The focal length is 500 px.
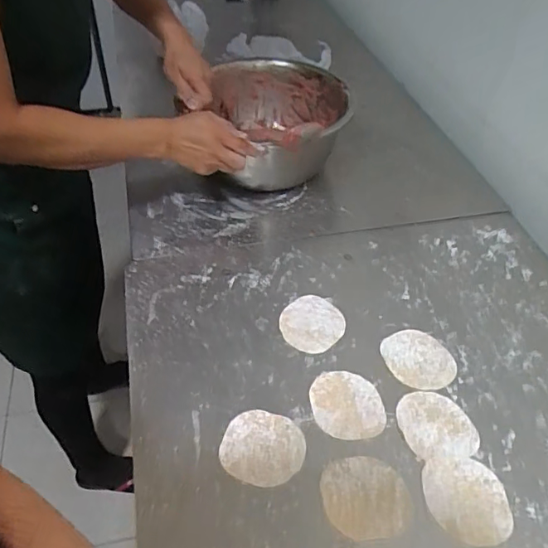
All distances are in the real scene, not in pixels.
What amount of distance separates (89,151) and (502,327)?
0.574 meters

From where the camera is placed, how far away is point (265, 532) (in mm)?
467

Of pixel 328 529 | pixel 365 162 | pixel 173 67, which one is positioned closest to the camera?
pixel 328 529

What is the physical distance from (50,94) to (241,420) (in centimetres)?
56.7

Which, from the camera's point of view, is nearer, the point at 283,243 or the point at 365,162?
the point at 283,243

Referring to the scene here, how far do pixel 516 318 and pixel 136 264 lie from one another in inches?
20.26

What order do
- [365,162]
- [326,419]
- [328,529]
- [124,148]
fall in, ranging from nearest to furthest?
[328,529] < [326,419] < [124,148] < [365,162]

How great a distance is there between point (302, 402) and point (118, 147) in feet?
1.365

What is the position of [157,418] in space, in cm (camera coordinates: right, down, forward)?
(-13.0, 16.1, 54.9)

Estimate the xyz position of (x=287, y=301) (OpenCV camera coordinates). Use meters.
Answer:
(0.017, 0.037, 0.669)

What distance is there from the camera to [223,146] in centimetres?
72.1

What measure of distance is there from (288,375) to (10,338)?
1.883 ft

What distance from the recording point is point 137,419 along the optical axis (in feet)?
1.809

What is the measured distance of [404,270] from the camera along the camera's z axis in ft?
2.368

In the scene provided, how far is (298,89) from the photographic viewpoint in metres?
0.916

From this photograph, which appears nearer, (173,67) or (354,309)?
(354,309)

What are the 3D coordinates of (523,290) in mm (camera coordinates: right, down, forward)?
(337, 23, 698)

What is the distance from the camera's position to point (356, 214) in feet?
2.647

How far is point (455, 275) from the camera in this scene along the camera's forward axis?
729 mm

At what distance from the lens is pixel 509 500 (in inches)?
19.83

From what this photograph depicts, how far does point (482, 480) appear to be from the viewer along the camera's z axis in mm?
514

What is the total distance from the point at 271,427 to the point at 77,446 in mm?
770
